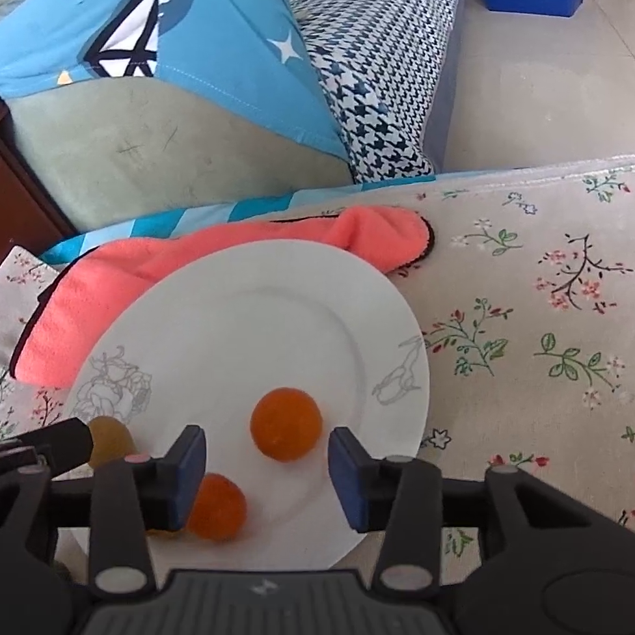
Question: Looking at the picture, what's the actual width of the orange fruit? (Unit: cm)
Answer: 3.2

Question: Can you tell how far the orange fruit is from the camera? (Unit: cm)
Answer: 19.7

